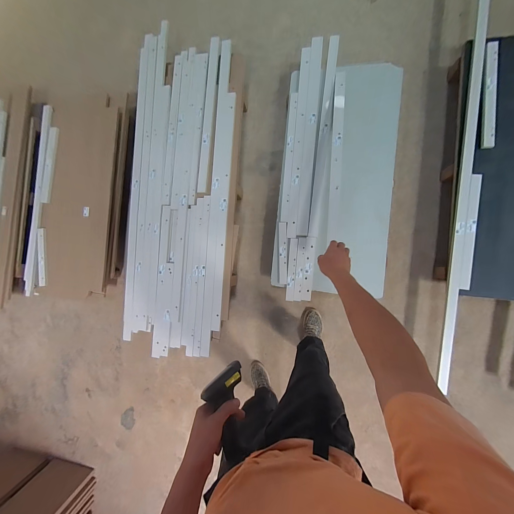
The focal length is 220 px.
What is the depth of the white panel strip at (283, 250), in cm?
124.2
